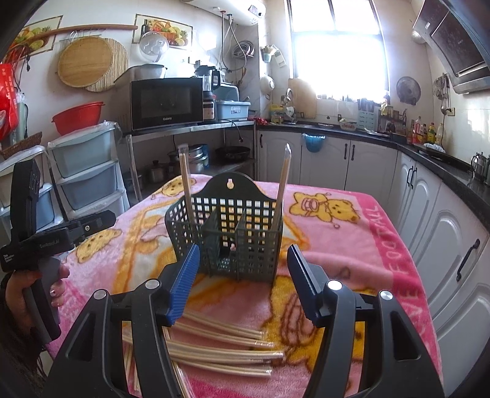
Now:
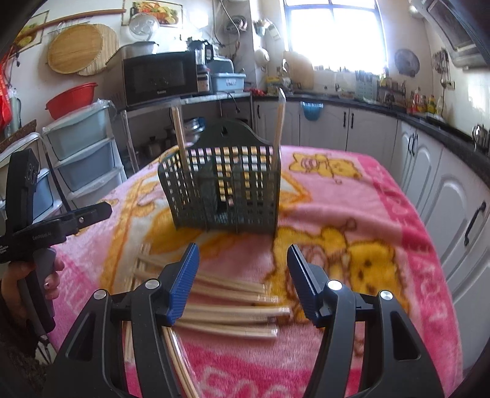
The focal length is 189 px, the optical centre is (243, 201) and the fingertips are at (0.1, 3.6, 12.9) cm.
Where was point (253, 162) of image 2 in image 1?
[256, 215]
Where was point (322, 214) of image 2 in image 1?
[319, 263]
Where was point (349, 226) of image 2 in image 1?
[343, 275]
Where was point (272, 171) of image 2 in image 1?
[274, 226]
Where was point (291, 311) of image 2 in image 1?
[284, 355]
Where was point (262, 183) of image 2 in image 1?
[263, 233]
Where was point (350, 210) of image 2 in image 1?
[346, 259]
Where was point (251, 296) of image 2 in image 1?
[249, 341]
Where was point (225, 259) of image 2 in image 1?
[226, 305]
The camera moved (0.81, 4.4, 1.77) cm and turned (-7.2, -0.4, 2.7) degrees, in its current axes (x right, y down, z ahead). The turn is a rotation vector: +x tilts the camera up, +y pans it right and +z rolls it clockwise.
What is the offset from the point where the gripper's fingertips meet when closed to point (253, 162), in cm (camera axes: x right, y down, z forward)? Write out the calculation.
Same point in image 1: (256, 215)
Lens distortion: small
Corrected for the turn = (256, 215) rotated by (7.2, 0.4, -2.7) degrees = (257, 191)
Disparity in y = 191 - 162 = 29 px
Pixels from centre = 191 - 201 = -10 px
Depth = (focal length · move down - pixels from centre · move ahead) / disparity = (189 · 4.4 - (-10) · 1.77) / 29 = (831.6 - (-17.7)) / 29 = 849.3 / 29 = 29.3 cm
Right of the camera = (x - centre x) · depth / focal length = (253 - 243) · 29.3 / 189 = 1.6 cm
Down from the camera = (y - centre y) · depth / focal length = (162 - 201) · 29.3 / 189 = -6.0 cm
Offset = (right, down, depth) - fingertips = (1.6, -6.0, 29.3) - (0.1, 3.6, 12.9) = (1.5, -9.6, 16.4) cm
Would the fingertips close on that exact spot? no
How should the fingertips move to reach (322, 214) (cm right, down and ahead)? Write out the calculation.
Same point in image 1: (319, 263)
Lens distortion: too large to triangulate
Estimated depth ≈ 29.9 cm
Right of the camera ≈ 13.5 cm
Down from the camera ≈ 2.2 cm
Offset = (right, down, depth) - fingertips = (13.5, 2.2, 29.9) - (0.1, 3.6, 12.9) = (13.4, -1.4, 17.0) cm
Would the fingertips close on that exact spot? no
